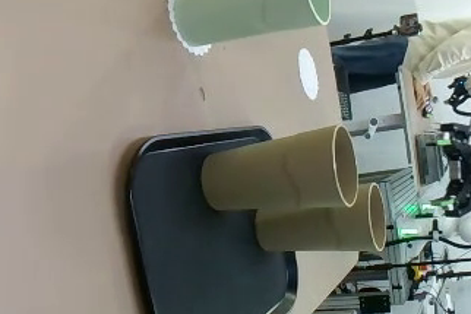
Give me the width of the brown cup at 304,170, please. 7.3 centimetres
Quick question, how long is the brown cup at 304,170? 16.9 centimetres
